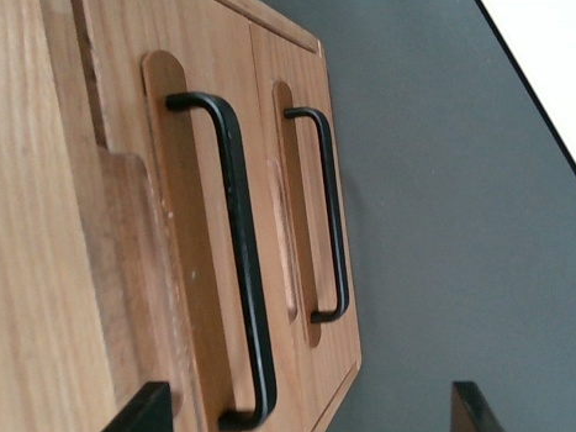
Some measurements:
3D distance between point 401,177 and point 27,398 - 0.369 meters
distance from point 259,243 to point 495,275 - 0.261 meters
point 522,95–point 315,352 distance - 0.291 meters
farther one between point 463,1 and point 259,243 - point 463,1
depth reading for point 27,398 - 0.176 meters
farther from camera (point 315,352 vs point 401,177) - point 401,177
point 495,275 z distance from camera - 0.443 meters
